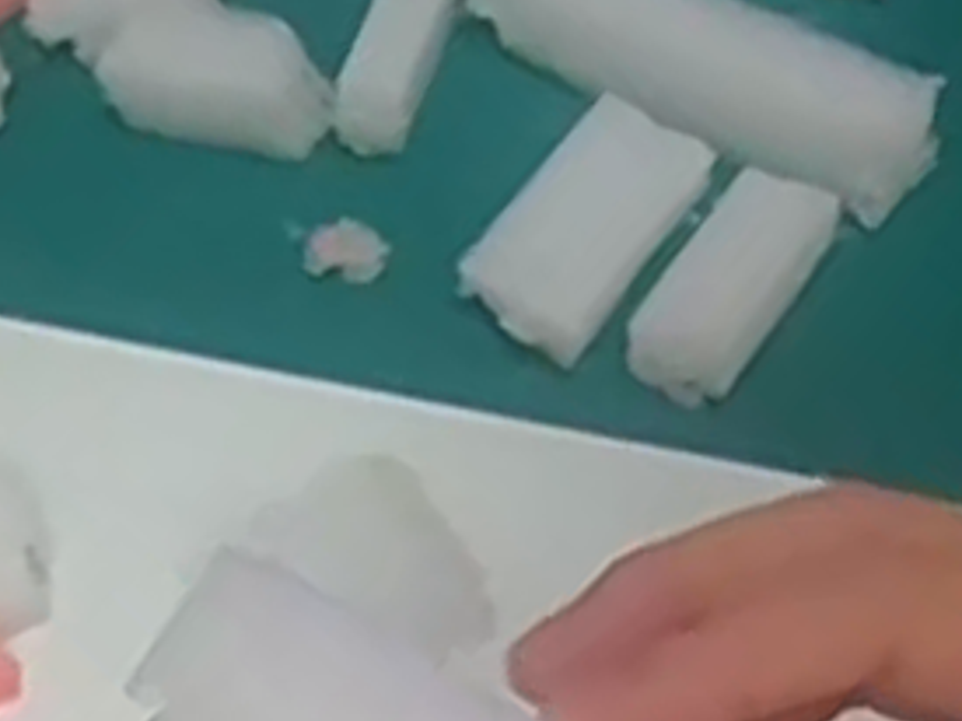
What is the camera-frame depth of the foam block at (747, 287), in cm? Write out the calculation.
Opposite edges: (805, 184), (655, 390)
True size parallel to the image plane ≈ 5.3 cm
Size in the image = √((805 - 655)² + (390 - 184)²) = 255 px
Focal length ≈ 2140 px
Depth = focal length · true size / size in the image = 2140 · 5.3 / 255 = 44.5 cm
